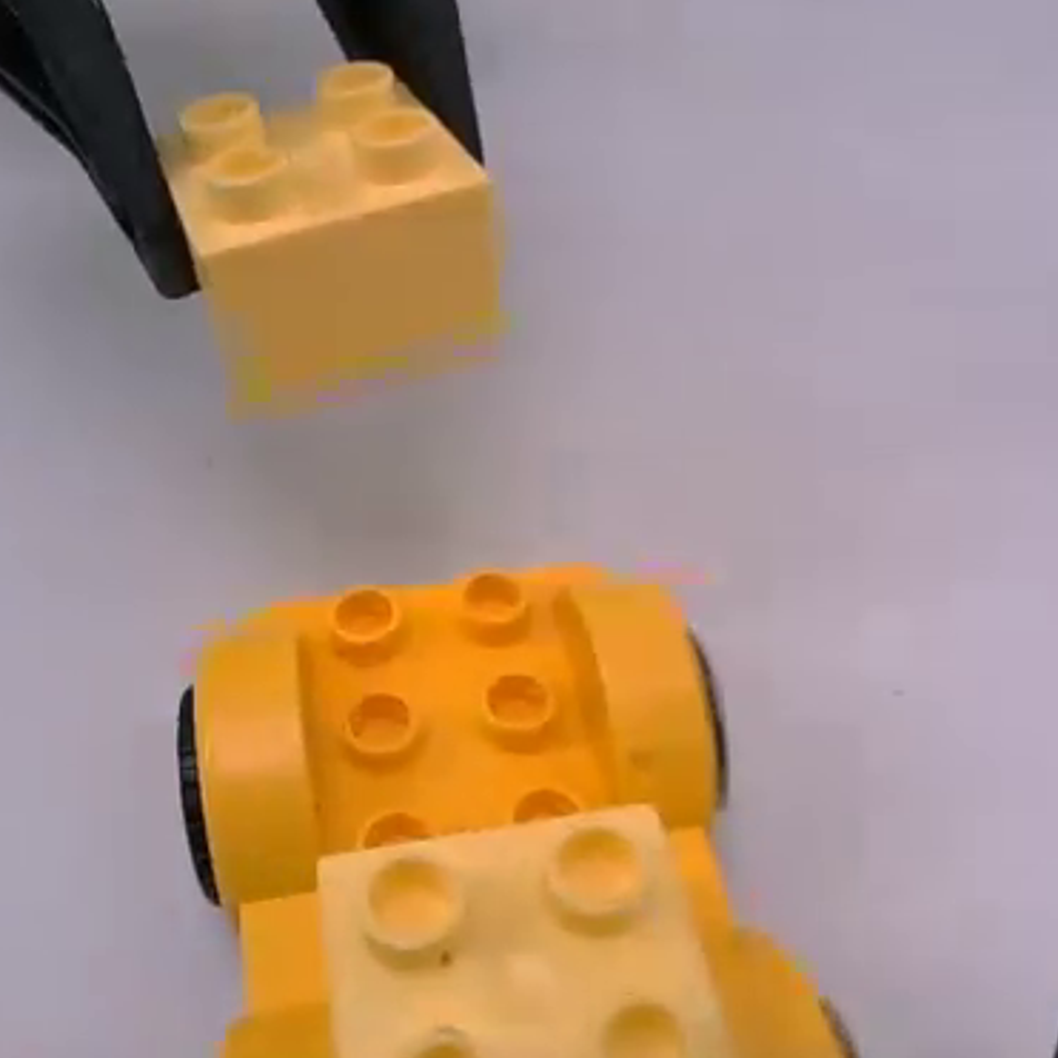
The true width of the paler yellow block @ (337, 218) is 0.031 meters.
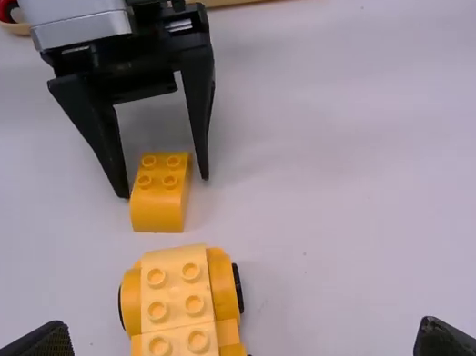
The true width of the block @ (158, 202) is 0.035 meters.
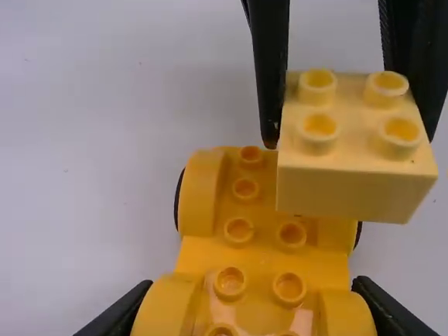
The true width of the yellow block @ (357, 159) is 0.032 meters.
